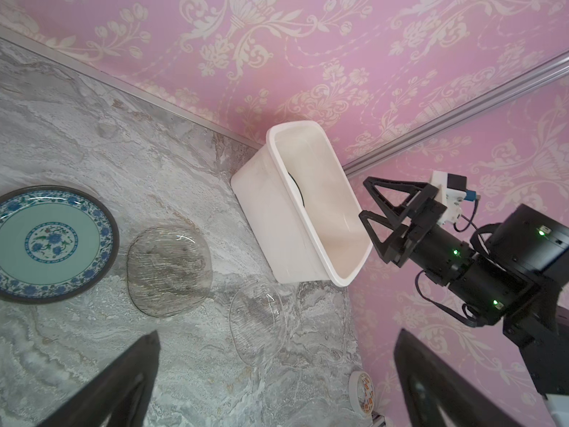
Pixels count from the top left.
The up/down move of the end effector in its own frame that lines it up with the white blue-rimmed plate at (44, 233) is 0.09m down.
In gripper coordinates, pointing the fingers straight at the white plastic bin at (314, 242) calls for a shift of 0.07m right and 0.17m down.
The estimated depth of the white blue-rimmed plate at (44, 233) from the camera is 0.33m.
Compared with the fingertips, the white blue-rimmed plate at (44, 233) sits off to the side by 0.31m left.
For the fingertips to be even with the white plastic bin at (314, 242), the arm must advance 0.32m.
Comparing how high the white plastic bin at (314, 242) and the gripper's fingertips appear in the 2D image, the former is higher.
